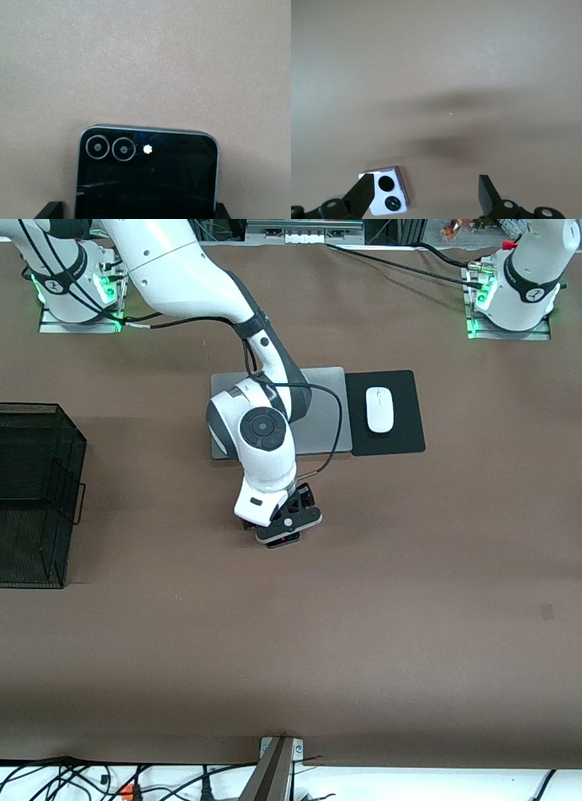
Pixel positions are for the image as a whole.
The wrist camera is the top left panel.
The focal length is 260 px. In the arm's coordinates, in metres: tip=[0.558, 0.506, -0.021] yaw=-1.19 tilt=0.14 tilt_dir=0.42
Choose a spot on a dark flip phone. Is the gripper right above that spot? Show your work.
Dark flip phone: at (147, 202)
Going straight down, the gripper lands at: (138, 209)
Error right in the picture ≈ 0.006 m
Error up in the picture ≈ 0.013 m
Picture right, in the arm's axes = (cos(yaw), sin(yaw)) = (cos(-1.19), sin(-1.19)) = (0.372, -0.928)
Picture up, in the arm's axes = (-sin(yaw), cos(yaw)) = (0.928, 0.372)
Move = error right × picture right + error up × picture up = 0.006 × (0.372, -0.928) + 0.013 × (0.928, 0.372) = (0.014, -0.001) m
New position = tip + move = (0.558, 0.506) + (0.014, -0.001) = (0.572, 0.505) m
Length of the move = √(0.014² + (-0.001)²) = 0.014 m
Lined up (within 0.02 m)? 0.014 < 0.02, so yes
